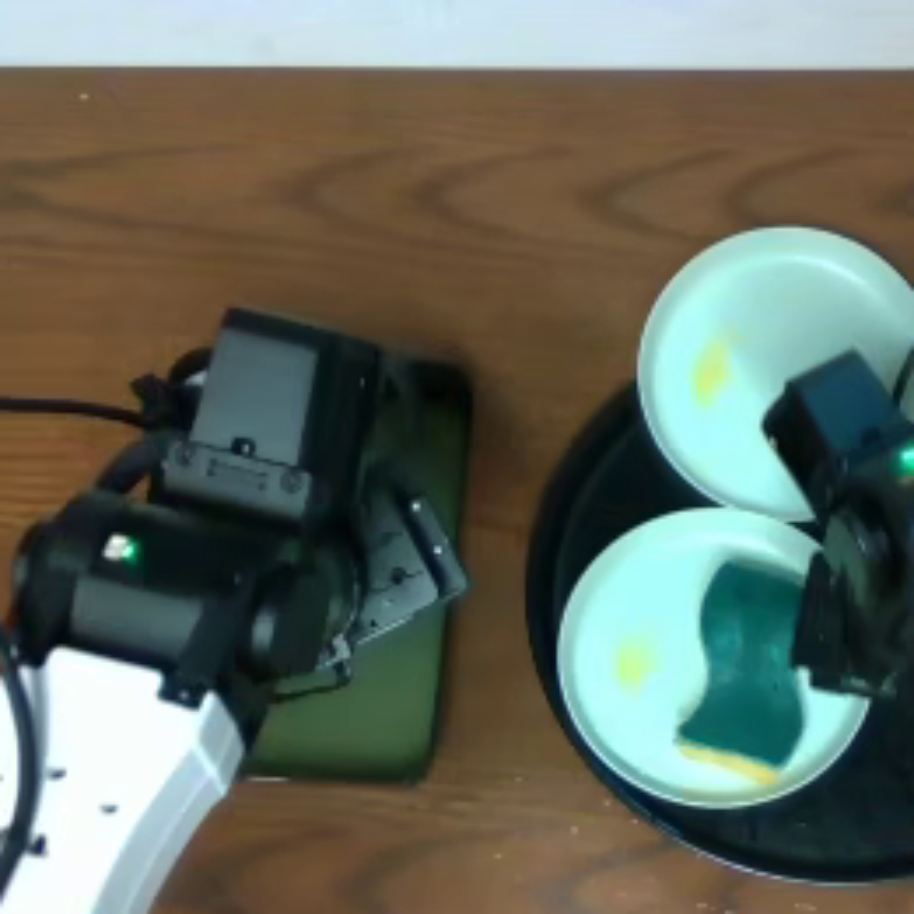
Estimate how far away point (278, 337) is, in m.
0.531
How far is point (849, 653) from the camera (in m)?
0.814
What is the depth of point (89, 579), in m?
0.480
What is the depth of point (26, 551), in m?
0.499
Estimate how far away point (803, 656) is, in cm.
81.5
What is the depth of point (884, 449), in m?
0.716
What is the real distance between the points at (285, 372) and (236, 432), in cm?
2.6
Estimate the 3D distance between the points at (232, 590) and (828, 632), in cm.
40.6
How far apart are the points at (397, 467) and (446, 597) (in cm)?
5.9
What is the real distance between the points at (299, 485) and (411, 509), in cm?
14.7
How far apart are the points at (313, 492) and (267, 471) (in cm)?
2.6
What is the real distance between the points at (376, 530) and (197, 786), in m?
0.202
